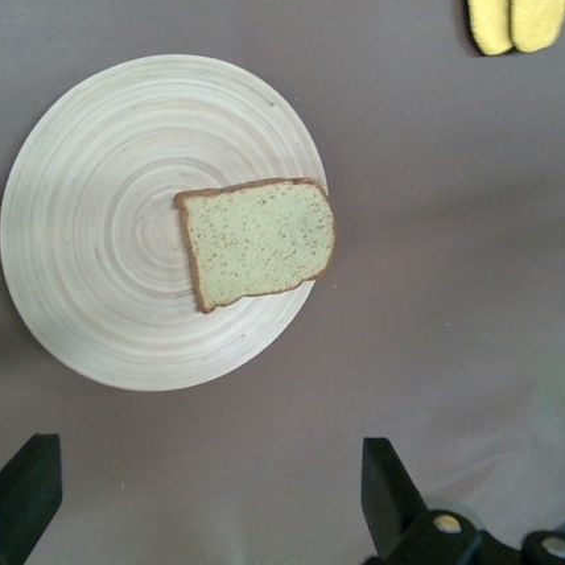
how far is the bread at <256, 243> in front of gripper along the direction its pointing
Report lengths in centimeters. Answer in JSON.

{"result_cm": 32.1}

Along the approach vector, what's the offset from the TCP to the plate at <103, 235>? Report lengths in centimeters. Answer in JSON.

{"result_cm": 28.3}

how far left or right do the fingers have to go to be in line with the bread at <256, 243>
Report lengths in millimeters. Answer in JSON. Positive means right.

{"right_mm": 20}

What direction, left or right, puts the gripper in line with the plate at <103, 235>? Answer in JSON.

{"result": "left"}

